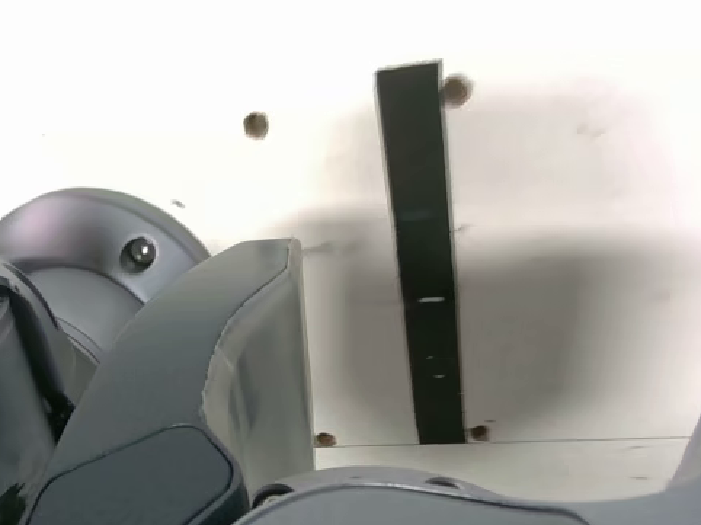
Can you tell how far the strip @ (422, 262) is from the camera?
7.9 inches
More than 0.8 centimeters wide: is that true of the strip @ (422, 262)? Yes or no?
yes
